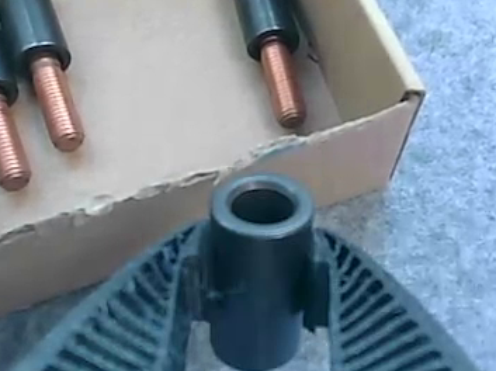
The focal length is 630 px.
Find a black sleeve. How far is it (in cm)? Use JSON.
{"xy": [256, 276], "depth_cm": 11.3}
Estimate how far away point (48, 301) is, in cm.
17.6
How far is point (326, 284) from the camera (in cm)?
11.4
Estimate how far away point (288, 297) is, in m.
0.118
